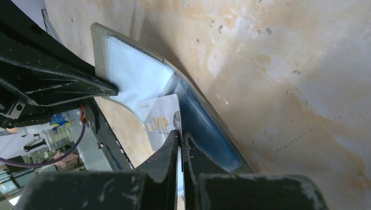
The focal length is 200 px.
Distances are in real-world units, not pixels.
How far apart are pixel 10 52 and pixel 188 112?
0.452 ft

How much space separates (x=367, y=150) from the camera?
7.2cm

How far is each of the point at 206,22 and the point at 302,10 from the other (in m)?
0.052

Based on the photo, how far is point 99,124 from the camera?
1.311 feet

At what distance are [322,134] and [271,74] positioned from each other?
0.113 feet

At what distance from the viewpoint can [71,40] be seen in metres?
0.398

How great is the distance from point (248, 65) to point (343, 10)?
4.2cm

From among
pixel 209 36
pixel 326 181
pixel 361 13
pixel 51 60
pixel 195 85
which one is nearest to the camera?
pixel 361 13

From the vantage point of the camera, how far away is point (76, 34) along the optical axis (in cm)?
34.6

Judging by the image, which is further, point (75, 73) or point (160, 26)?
point (75, 73)

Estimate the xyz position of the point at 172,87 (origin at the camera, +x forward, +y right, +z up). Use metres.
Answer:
(0.149, -0.010, 0.013)

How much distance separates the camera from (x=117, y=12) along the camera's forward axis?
0.196m

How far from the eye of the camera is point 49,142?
816 millimetres

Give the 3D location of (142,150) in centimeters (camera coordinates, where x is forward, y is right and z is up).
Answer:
(26.0, -5.7, -6.1)

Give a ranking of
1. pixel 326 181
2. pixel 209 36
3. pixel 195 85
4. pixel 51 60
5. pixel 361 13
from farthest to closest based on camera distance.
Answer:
pixel 51 60, pixel 195 85, pixel 209 36, pixel 326 181, pixel 361 13

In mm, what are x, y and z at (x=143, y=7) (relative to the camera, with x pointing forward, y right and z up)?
(159, -34, 79)

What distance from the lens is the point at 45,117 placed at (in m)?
0.381

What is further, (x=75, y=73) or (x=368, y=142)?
(x=75, y=73)

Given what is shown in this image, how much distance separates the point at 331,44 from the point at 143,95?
143 mm

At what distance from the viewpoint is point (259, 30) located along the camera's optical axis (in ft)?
0.297

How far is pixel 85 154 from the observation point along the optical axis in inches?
27.67

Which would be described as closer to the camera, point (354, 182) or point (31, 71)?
point (354, 182)

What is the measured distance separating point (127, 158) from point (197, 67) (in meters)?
0.249
